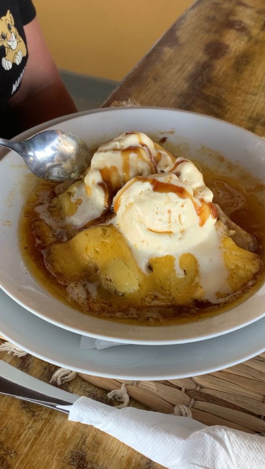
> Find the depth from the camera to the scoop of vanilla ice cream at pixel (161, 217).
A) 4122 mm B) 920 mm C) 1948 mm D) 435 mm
D
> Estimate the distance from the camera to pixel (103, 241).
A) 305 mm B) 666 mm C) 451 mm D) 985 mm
C
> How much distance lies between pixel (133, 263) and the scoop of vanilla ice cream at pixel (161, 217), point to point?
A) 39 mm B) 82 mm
A
